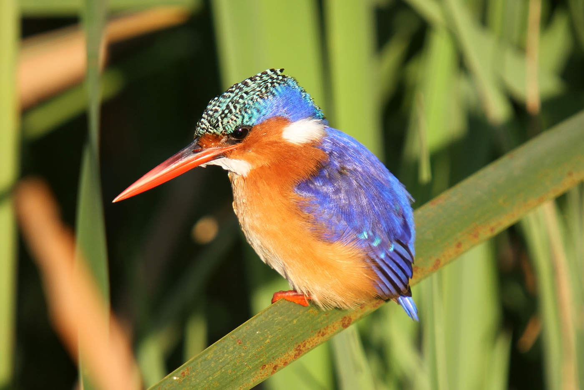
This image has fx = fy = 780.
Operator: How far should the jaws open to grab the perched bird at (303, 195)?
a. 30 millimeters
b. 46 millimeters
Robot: b
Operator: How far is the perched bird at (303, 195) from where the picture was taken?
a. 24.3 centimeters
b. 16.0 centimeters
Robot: a
